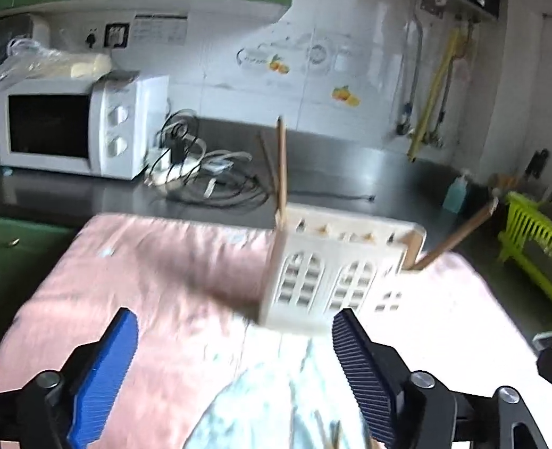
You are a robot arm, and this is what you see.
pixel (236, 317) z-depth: 15.7 inches
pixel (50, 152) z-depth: 26.4 inches
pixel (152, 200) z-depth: 26.7 inches
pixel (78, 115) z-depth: 25.1 inches
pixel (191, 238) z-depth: 21.2 inches
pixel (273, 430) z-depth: 10.5 inches
